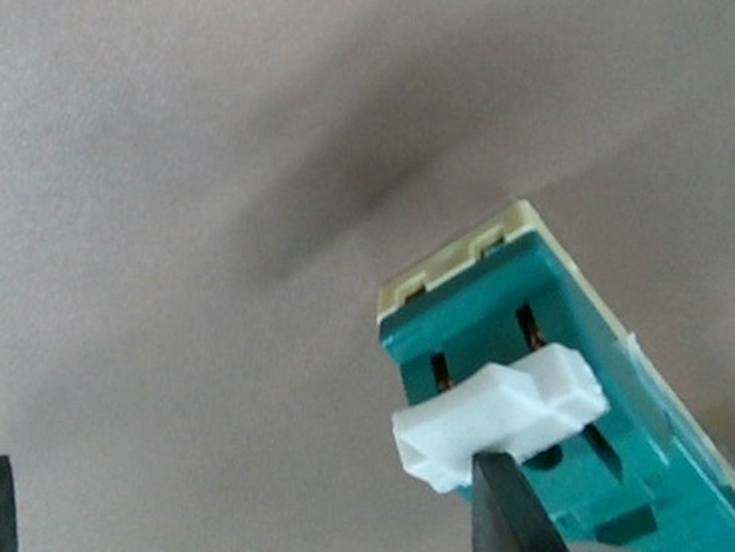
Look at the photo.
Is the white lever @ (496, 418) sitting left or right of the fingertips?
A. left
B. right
B. right
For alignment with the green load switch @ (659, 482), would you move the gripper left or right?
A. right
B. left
A. right
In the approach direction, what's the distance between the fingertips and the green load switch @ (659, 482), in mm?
6 mm
